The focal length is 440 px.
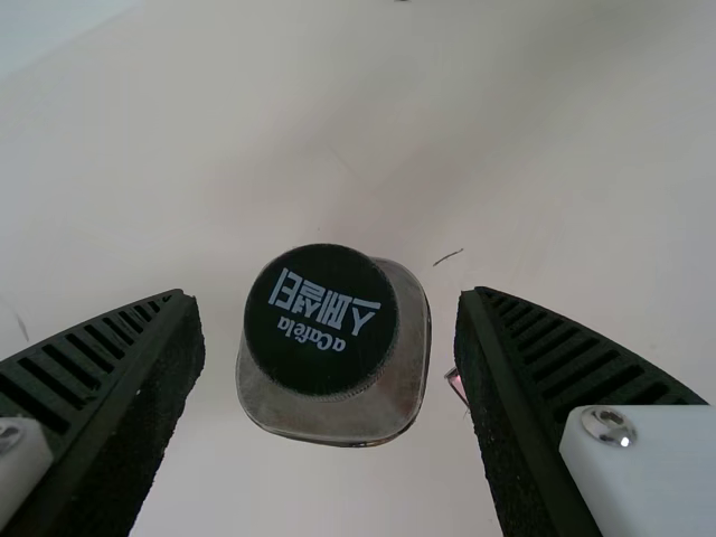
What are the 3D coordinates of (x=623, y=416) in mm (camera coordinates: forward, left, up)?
(67, -41, -24)

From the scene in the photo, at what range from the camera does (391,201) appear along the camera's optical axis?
295 millimetres

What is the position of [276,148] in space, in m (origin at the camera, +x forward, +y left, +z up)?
(0.307, 0.057, 0.080)

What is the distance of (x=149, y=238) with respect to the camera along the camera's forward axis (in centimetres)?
28.8

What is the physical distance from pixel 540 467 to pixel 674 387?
0.03 meters

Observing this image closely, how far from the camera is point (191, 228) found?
290mm

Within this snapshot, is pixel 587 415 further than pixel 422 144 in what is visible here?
No

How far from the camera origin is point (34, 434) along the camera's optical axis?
0.06 metres

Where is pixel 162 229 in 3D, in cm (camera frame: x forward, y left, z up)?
(29.0, 13.0, 2.1)

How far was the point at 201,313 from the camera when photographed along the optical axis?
0.27 meters

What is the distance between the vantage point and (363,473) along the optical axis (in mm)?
247

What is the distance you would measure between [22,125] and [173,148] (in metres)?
0.12

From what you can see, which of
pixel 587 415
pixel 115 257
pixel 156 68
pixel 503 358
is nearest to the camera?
pixel 587 415

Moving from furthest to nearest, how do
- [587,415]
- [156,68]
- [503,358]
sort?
[156,68] > [503,358] > [587,415]

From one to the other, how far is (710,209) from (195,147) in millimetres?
358

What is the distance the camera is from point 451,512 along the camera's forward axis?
0.24m

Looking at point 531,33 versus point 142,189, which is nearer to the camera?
point 142,189

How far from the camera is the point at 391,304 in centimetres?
10.8

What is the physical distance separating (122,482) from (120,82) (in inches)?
13.09

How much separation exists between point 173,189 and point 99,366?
0.23 m

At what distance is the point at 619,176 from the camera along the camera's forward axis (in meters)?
0.30

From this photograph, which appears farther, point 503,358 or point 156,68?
point 156,68

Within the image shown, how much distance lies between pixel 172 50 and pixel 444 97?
210mm
